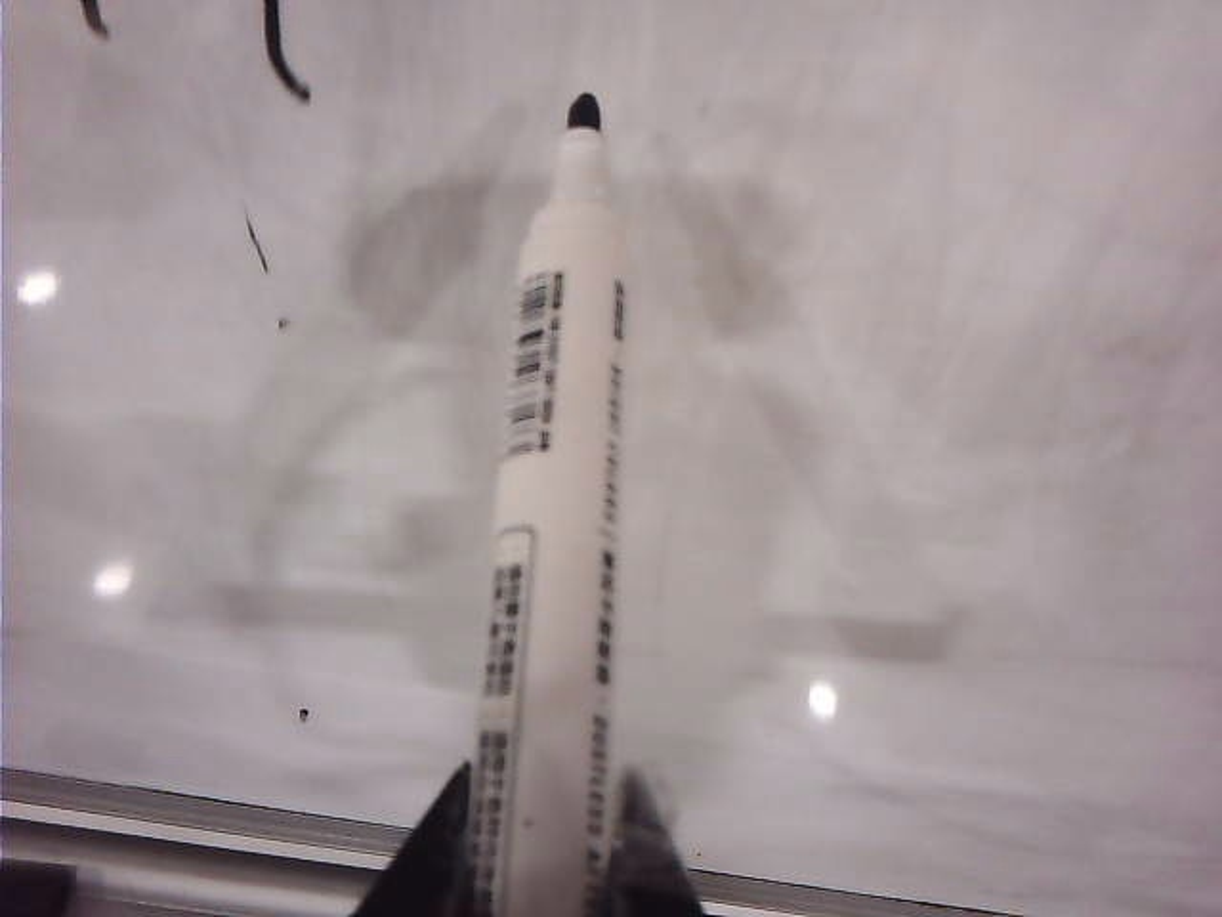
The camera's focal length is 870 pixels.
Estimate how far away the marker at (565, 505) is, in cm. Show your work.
True span ~ 1.4 cm
Endpoints: (496, 504), (618, 507)
Apparent span = sqrt((618 - 496)**2 + (507 - 504)**2) = 122 px
Depth = focal length * true span / apparent span = 870 * 1.4 / 122 = 10.0 cm
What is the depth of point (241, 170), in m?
0.15
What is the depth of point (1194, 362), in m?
0.16
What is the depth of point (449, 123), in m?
0.14
